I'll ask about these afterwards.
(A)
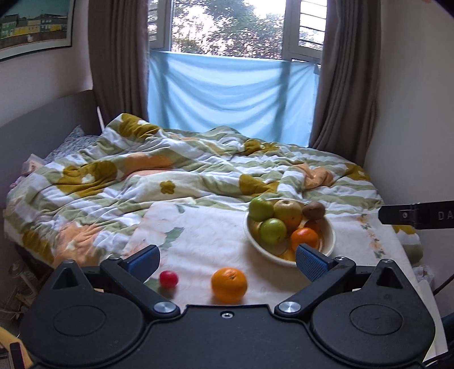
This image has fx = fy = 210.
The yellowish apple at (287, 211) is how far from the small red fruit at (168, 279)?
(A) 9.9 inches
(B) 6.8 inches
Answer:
(A) 9.9 inches
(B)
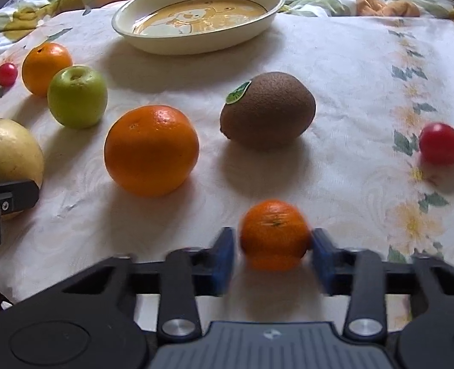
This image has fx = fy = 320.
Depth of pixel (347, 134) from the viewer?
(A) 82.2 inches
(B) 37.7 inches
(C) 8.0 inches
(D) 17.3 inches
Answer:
(C) 8.0 inches
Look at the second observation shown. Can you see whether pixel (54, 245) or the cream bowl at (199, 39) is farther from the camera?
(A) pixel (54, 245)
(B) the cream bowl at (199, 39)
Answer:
(B) the cream bowl at (199, 39)
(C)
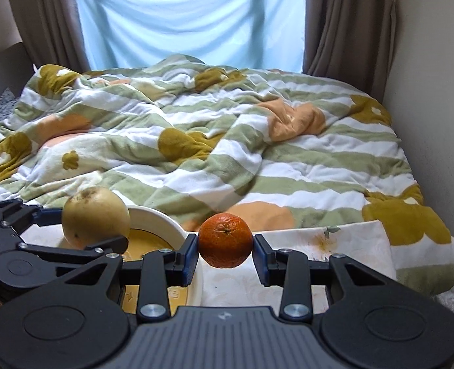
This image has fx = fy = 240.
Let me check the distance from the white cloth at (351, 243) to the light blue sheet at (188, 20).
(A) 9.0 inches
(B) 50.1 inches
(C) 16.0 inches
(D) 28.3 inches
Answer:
(B) 50.1 inches
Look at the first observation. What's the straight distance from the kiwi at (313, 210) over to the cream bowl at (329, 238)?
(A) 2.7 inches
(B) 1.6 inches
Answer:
(A) 2.7 inches
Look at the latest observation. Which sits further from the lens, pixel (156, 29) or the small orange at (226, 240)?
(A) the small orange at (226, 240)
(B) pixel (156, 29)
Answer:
(B) pixel (156, 29)
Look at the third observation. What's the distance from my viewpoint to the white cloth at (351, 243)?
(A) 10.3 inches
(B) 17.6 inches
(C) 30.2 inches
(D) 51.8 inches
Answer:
(A) 10.3 inches
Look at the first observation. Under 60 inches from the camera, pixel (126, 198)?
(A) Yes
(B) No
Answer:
(A) Yes
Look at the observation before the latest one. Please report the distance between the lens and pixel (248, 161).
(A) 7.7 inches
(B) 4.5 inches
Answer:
(A) 7.7 inches
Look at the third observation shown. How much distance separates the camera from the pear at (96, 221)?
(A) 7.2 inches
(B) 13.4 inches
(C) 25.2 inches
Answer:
(A) 7.2 inches
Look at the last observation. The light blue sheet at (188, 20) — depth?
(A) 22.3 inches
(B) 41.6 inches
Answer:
(B) 41.6 inches
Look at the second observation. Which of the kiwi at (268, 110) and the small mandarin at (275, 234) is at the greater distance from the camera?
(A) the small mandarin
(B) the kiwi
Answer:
(B) the kiwi
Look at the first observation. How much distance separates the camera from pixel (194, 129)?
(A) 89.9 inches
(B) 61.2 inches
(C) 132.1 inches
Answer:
(B) 61.2 inches
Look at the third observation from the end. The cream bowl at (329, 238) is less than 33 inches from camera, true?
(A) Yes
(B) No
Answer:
(A) Yes
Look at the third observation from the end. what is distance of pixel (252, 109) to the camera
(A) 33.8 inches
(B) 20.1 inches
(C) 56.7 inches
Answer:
(C) 56.7 inches
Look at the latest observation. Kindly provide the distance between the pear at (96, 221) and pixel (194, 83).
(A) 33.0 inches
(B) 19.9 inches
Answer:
(A) 33.0 inches
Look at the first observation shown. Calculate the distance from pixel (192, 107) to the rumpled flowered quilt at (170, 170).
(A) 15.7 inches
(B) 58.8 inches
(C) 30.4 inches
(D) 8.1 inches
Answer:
(C) 30.4 inches
